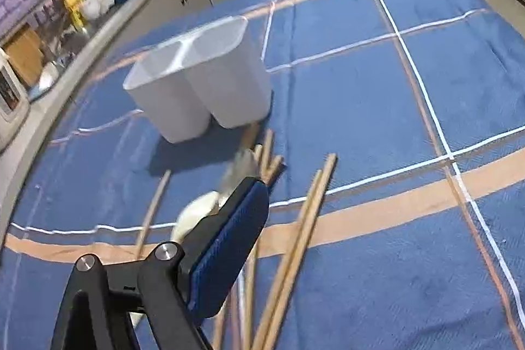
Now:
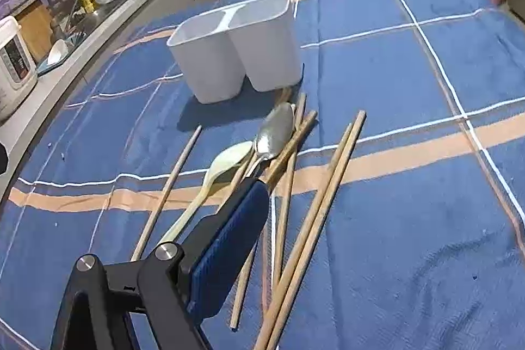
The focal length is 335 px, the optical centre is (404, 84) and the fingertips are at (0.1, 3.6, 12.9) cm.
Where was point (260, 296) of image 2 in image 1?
out of view
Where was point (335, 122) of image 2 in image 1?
[304, 166]
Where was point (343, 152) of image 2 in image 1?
[311, 207]
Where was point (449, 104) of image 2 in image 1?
[433, 141]
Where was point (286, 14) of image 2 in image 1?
[242, 45]
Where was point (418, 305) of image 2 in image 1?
out of view
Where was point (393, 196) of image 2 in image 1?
[366, 264]
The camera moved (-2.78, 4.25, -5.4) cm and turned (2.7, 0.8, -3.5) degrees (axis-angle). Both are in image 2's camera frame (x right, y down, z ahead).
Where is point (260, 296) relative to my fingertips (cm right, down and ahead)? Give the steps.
Match in image 1: out of view, so can't triangulate
Estimated depth ≈ 18.4 cm
Right of the camera ≈ -10.1 cm
Down from the camera ≈ 14.8 cm
Offset = (right, down, depth) − fingertips = (-10.1, 14.8, 18.4) − (0.1, 3.6, 12.9) = (-10.2, 11.2, 5.5) cm
Is that point where the fingertips would close? no
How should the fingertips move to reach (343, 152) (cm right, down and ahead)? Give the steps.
Match in image 1: (311, 207)
Lens distortion: too large to triangulate
Estimated depth ≈ 28.9 cm
Right of the camera = (x − centre x) × depth ÷ focal length = (343 − 404) × 28.9 ÷ 335 = -5.3 cm
Down from the camera = (y − centre y) × depth ÷ focal length = (152 − 84) × 28.9 ÷ 335 = 5.9 cm
Offset = (right, down, depth) − fingertips = (-5.3, 5.9, 28.9) − (0.1, 3.6, 12.9) = (-5.4, 2.3, 16.0) cm
Is that point where the fingertips would close? no
